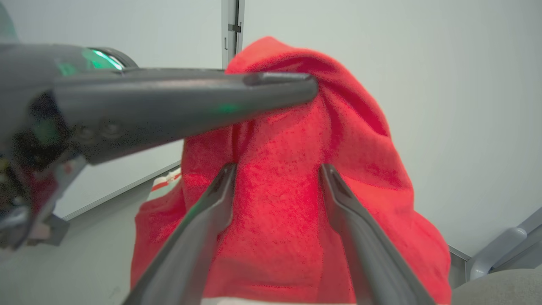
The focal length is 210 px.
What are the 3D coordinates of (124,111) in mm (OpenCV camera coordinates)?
(-45, -13, 63)

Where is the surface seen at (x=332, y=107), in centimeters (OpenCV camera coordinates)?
(3.0, -2.2, 10.1)

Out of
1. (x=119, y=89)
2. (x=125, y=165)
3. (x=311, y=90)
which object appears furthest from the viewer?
(x=125, y=165)

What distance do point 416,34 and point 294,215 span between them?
21.69 inches

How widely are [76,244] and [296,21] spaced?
854mm

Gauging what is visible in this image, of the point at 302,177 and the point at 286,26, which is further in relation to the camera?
the point at 286,26

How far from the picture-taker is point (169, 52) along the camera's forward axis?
543mm

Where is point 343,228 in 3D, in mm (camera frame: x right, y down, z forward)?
(28, 29, 79)

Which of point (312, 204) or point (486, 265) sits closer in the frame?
point (312, 204)

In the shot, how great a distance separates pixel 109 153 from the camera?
6.7 cm

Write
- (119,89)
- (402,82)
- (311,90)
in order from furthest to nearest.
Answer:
(402,82) → (311,90) → (119,89)

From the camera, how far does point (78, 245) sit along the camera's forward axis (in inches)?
20.74

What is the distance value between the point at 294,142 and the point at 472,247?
753 millimetres

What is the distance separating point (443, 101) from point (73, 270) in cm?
96.3

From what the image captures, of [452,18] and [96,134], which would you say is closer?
[96,134]

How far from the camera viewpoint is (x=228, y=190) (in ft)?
0.301

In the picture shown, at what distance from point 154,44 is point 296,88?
1.884ft

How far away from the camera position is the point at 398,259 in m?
0.061

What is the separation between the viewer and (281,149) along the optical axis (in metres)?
0.102

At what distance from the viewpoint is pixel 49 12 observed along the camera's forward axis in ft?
1.181

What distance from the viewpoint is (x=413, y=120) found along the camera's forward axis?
0.523 metres

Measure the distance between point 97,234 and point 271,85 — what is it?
72.0cm

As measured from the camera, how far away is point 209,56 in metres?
0.647
